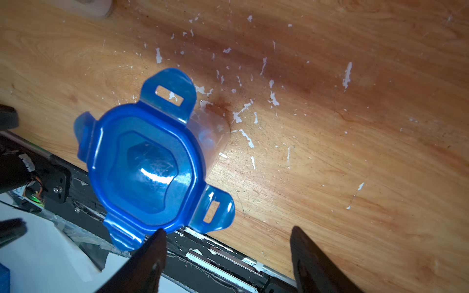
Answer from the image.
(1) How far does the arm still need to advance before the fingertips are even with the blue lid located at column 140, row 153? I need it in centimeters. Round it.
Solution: Around 3 cm
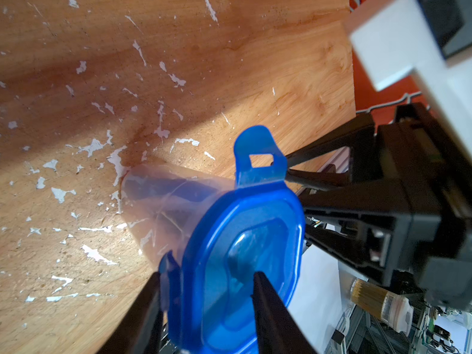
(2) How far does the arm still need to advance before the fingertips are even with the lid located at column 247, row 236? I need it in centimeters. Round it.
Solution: Around 1 cm
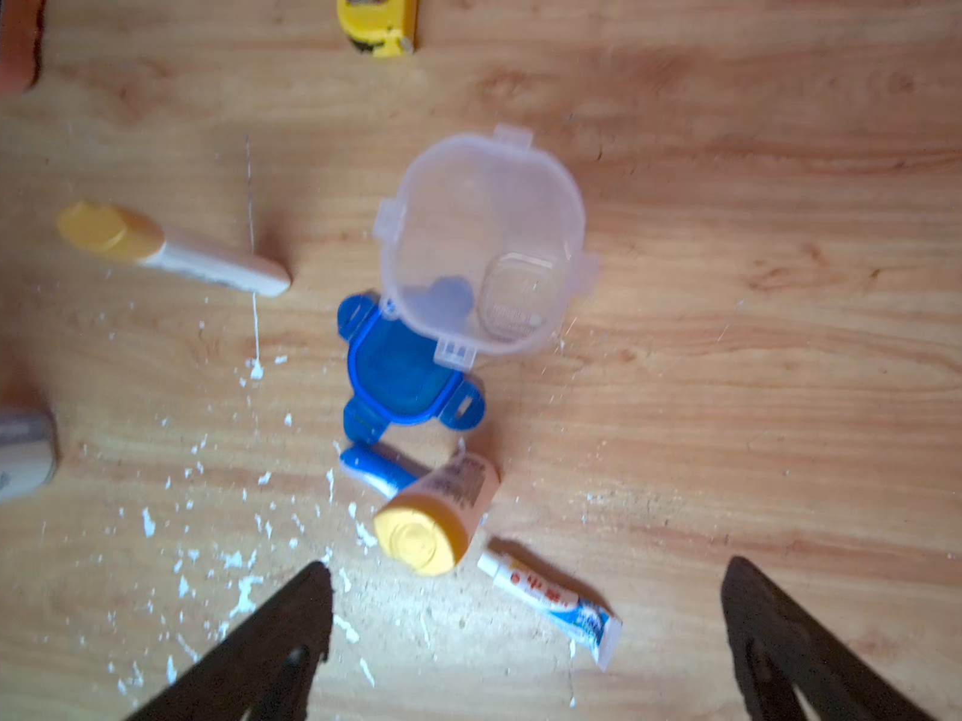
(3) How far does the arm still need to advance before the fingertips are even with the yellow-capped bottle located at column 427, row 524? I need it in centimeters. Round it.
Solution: Around 6 cm
